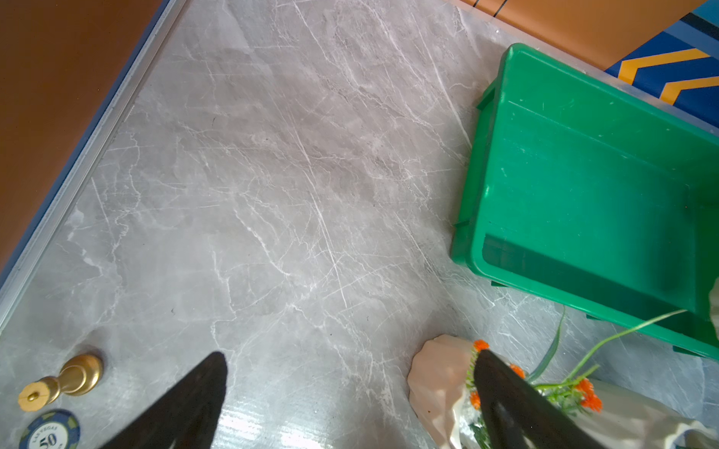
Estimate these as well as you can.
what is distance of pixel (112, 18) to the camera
It's 26.0 cm away.
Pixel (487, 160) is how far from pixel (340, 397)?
It comes to 25.9 cm.
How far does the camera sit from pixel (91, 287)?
That's 22.3 cm.
